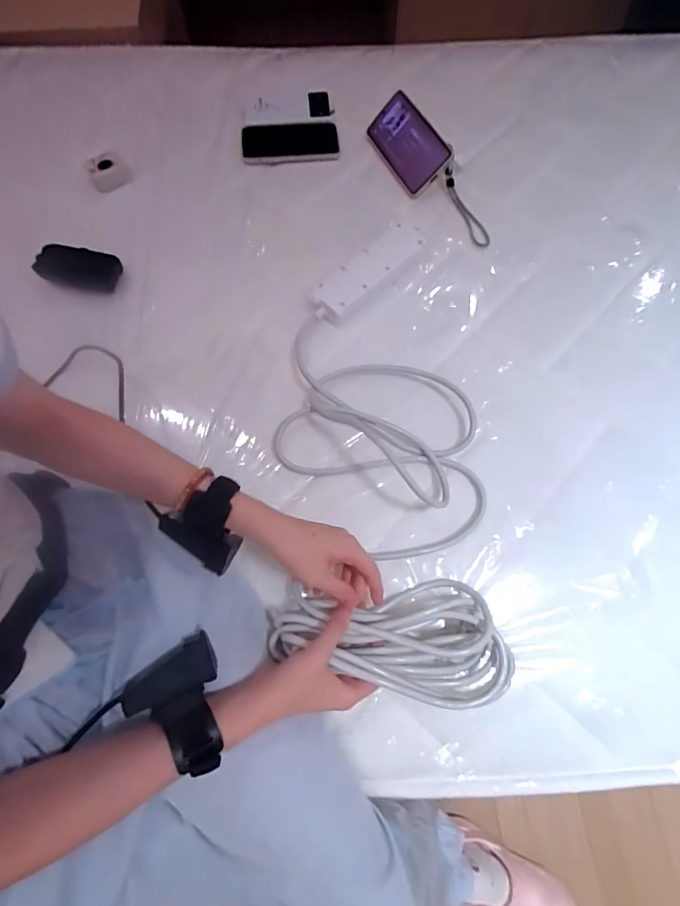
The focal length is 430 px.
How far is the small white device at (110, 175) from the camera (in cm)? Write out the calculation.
Edges: (93, 185), (129, 167)
Real size ≈ 6.1 cm
Size in the image = √((129 - 93)² + (185 - 167)²) = 40 px
Distance = focal length × real size / size in the image = 430 × 6.1 / 40 = 65.6 cm
